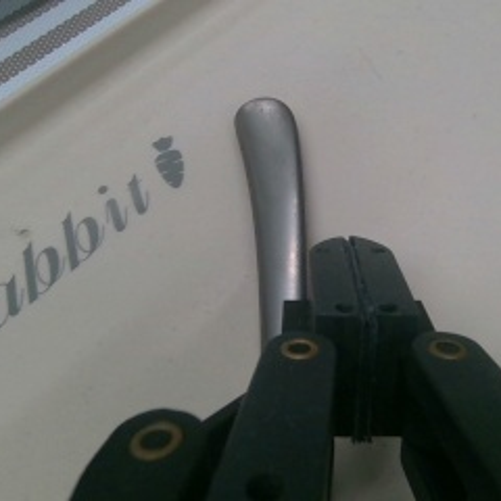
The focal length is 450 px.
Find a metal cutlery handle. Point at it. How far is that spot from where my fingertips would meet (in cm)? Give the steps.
Where the fingertips would meet: pixel (340, 279), depth ≈ 11.4 cm
Metal cutlery handle: pixel (274, 197), depth ≈ 12.5 cm
Forward = object depth - fingertip depth = 12.5 - 11.4 = 1.1 cm
Right of the fingertips ≈ -1.7 cm
Down from the fingertips ≈ -2.2 cm
Distance = √(forward² + right² + down²) = √(1.1² + (-1.7)² + (-2.2)²) = 3.0 cm
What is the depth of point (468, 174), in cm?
12.7
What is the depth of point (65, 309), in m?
0.119
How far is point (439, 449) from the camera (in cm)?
6.4
